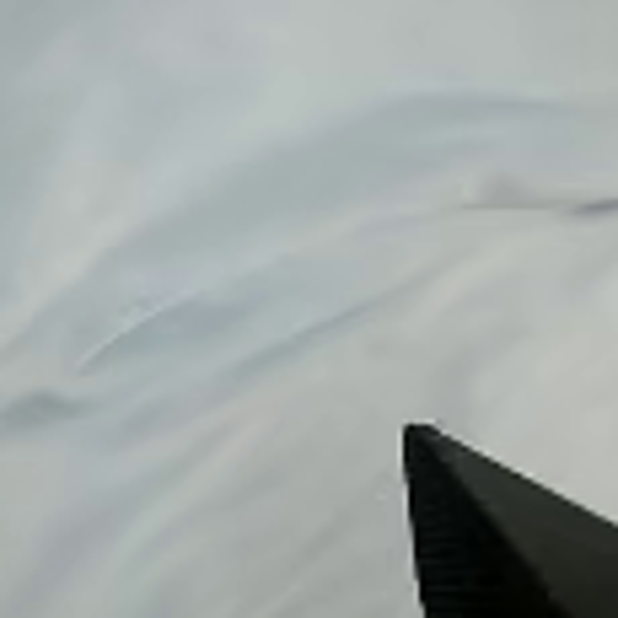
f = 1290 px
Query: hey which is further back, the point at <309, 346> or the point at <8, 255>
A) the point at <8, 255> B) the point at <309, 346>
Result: B
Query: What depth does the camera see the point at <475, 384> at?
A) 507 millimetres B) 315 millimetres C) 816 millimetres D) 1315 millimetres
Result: B
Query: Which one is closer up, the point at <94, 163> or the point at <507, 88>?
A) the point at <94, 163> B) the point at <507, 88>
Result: A
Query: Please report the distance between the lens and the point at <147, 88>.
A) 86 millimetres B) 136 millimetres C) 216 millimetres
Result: C
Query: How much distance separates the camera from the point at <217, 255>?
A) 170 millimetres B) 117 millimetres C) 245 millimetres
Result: C
